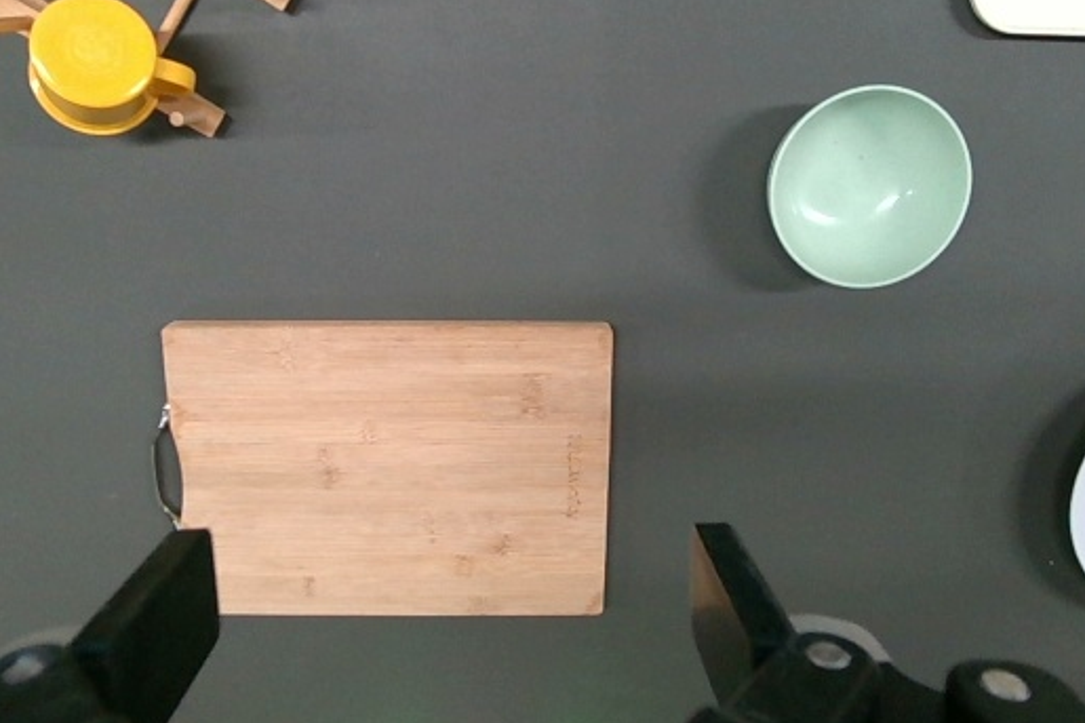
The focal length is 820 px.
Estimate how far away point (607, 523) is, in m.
0.64
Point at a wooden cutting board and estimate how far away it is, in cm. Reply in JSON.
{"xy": [378, 466], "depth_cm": 62.0}
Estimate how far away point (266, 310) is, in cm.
60.7
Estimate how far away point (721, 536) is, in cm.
14.1
